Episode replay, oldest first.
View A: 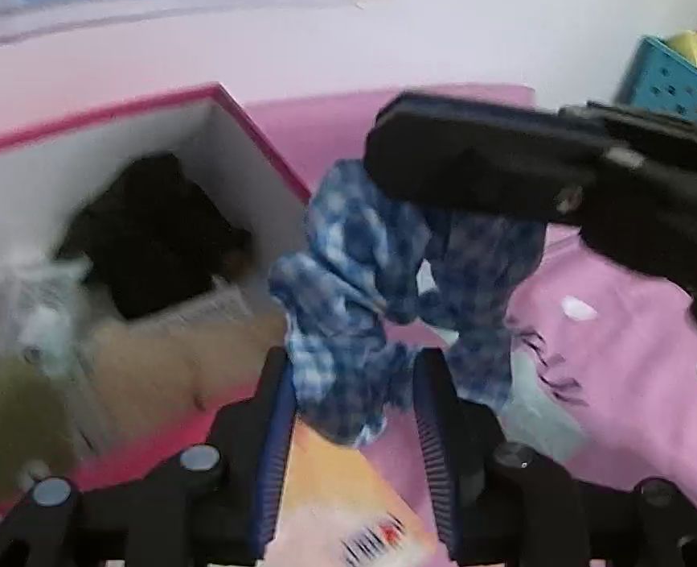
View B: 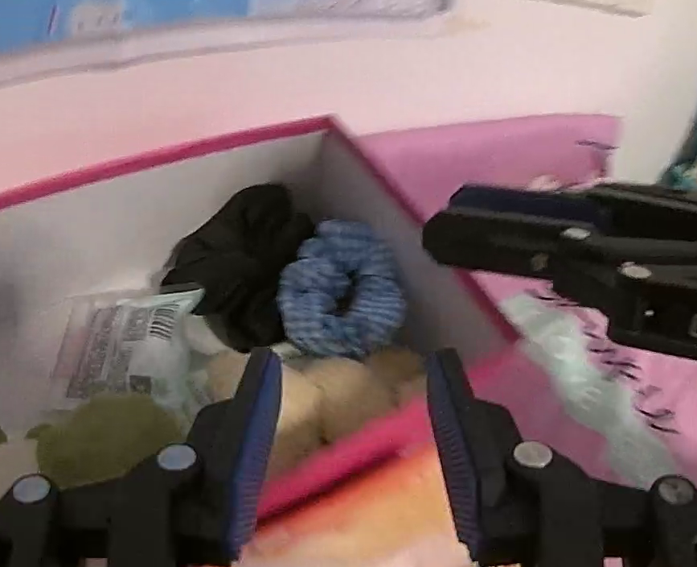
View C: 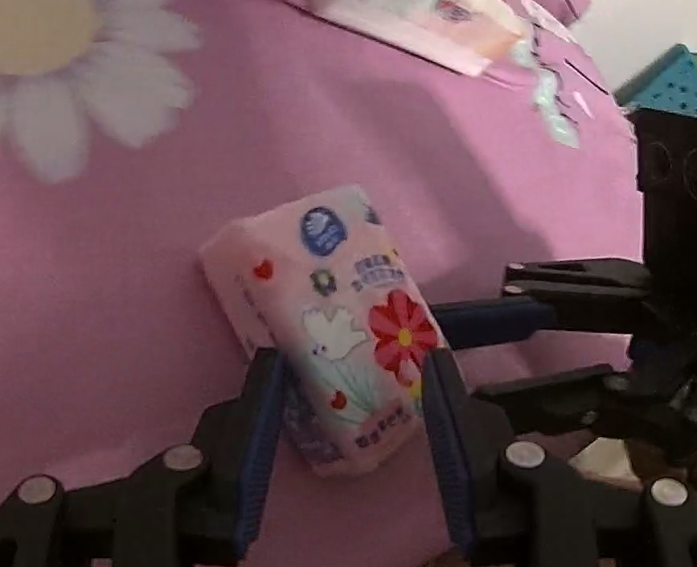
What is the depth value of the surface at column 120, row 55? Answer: ~136 millimetres
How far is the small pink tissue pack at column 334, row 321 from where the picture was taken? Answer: ~117 millimetres
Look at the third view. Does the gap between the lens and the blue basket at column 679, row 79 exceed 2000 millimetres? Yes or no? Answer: no
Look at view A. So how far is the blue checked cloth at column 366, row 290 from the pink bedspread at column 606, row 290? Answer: ~372 millimetres
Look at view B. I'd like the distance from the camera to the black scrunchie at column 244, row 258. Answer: ~260 millimetres
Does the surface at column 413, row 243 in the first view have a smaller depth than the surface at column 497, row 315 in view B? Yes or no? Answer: yes
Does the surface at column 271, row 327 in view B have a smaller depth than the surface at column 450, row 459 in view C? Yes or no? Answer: no
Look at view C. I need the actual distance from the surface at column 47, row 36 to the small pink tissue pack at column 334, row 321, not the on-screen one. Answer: ~125 millimetres
